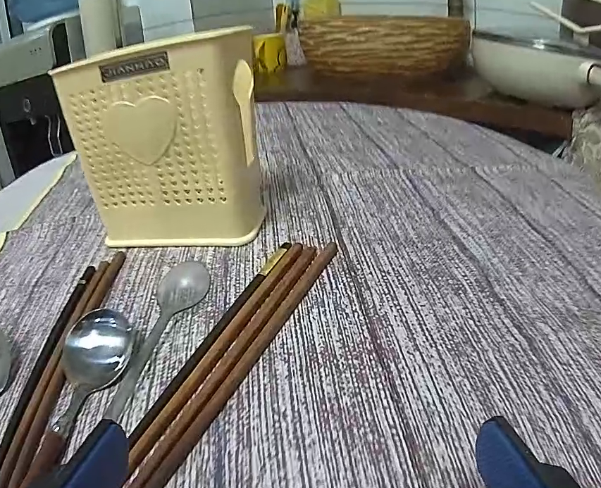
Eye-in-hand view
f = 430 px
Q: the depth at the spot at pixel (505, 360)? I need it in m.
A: It's roughly 0.200 m from the lens.
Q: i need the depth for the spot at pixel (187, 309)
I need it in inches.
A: It's 10.1 in away.
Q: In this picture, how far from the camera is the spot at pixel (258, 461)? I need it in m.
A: The spot at pixel (258, 461) sits about 0.164 m away.
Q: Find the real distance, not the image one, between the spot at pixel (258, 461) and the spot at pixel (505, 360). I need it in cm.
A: I get 13.3 cm.
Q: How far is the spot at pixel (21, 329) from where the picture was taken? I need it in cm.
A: It's roughly 25.2 cm from the lens.
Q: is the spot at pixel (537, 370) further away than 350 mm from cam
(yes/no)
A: No
